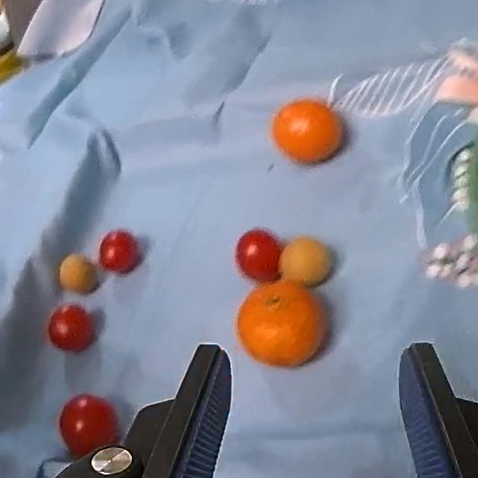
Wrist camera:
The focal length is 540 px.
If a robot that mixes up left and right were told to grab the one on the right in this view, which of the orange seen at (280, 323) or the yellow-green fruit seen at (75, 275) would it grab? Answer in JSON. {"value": "the yellow-green fruit"}
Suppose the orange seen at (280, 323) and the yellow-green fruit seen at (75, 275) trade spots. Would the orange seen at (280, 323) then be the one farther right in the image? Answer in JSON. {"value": "no"}
